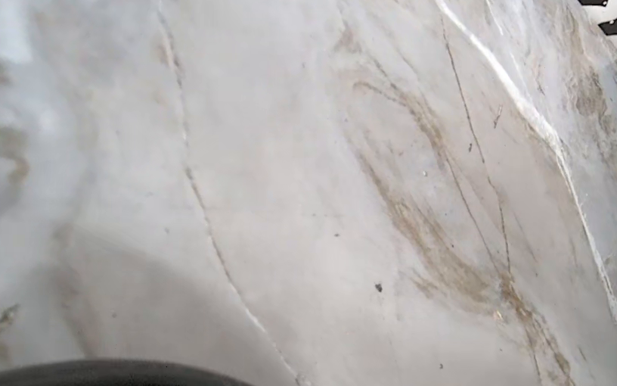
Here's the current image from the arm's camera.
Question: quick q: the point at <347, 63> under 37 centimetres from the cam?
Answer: Yes

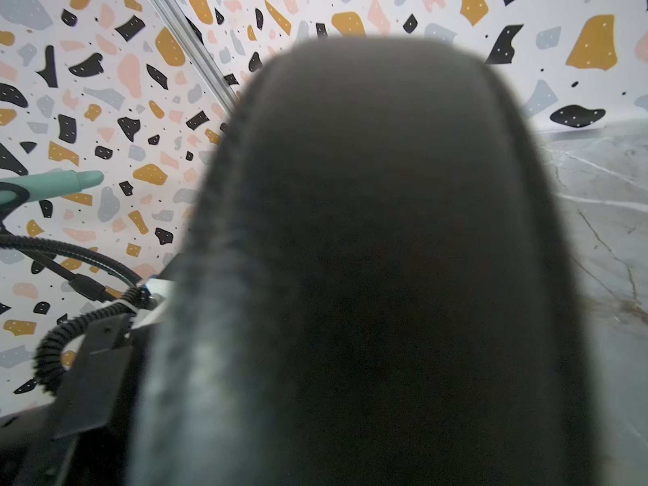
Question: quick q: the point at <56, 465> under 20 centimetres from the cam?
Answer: Yes

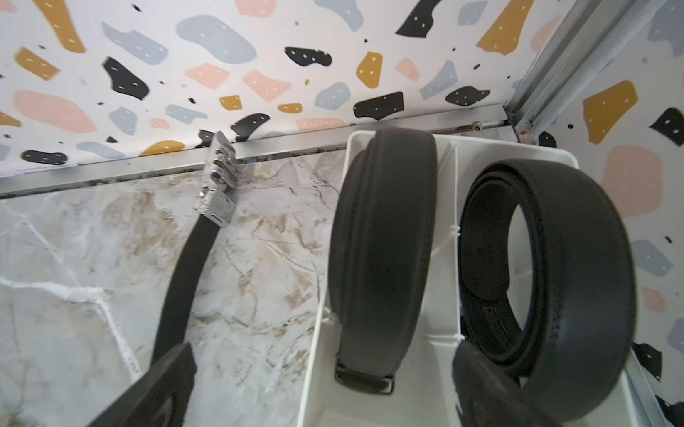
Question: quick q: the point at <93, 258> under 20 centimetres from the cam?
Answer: No

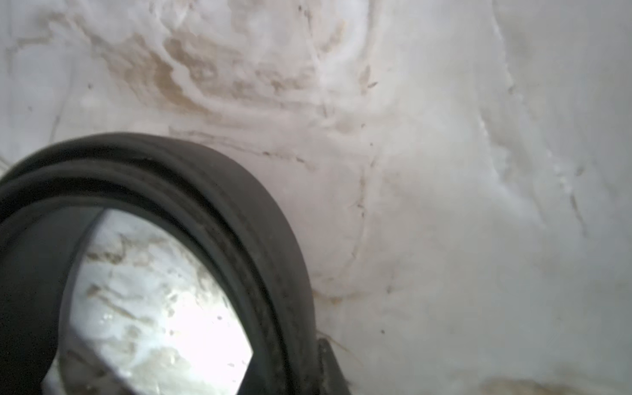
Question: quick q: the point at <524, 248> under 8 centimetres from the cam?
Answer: No

